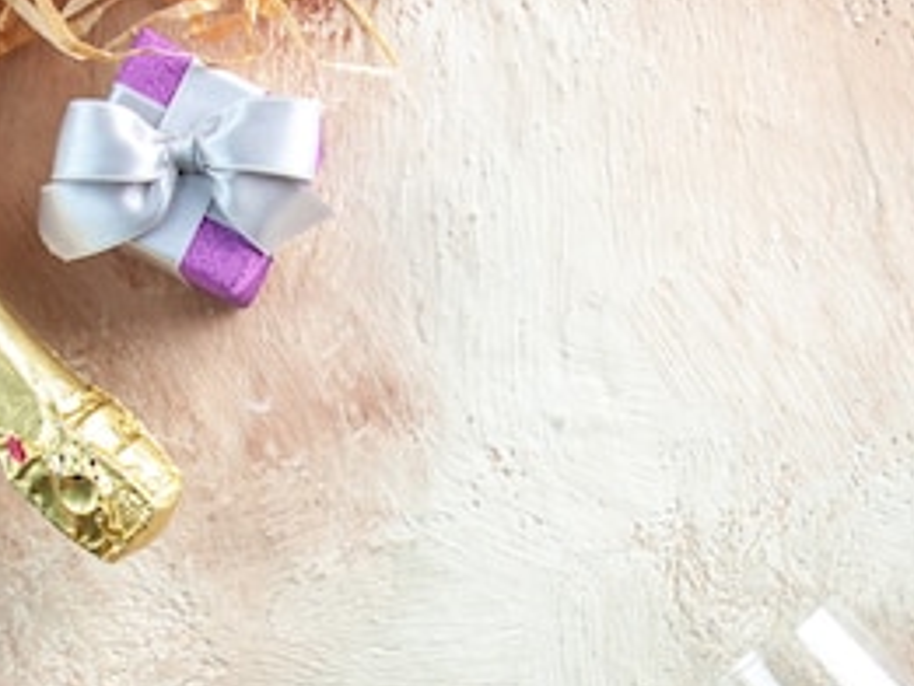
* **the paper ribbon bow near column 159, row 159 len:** 76 millimeters
